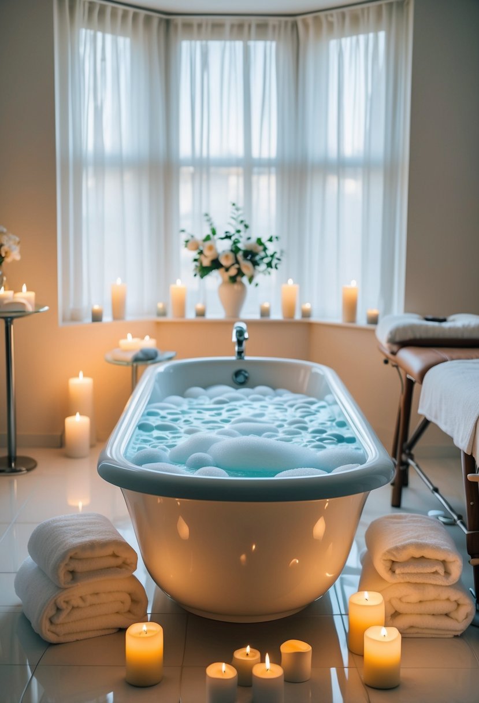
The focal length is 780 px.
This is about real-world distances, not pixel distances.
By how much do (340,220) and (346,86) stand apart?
725 millimetres

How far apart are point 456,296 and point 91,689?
2.80m

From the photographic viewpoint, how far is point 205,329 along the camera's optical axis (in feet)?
14.5

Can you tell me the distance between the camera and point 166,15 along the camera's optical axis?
4316mm

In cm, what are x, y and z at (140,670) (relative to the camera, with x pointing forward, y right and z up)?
(193, -25, -79)

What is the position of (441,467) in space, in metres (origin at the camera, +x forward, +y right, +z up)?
(3.89, 1.01, -0.58)

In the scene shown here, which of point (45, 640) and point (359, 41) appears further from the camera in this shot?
point (359, 41)

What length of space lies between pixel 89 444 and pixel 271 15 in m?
2.56

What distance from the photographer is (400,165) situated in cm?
417

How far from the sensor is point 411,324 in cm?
327

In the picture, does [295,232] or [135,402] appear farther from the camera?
[295,232]

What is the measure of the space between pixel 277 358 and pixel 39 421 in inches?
52.8

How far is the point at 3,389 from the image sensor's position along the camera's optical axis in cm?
407

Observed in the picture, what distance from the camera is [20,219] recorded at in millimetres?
3979

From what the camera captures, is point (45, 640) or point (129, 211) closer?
point (45, 640)

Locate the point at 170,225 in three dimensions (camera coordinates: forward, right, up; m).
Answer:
(4.46, -0.40, 0.72)

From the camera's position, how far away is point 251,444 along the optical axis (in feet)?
7.91

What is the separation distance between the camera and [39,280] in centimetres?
402

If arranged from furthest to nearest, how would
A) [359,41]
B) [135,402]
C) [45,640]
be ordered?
[359,41] > [135,402] > [45,640]

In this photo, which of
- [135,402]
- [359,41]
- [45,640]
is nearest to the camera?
[45,640]

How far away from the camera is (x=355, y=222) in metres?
4.33

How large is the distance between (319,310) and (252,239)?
0.57 meters

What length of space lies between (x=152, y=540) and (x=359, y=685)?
649mm
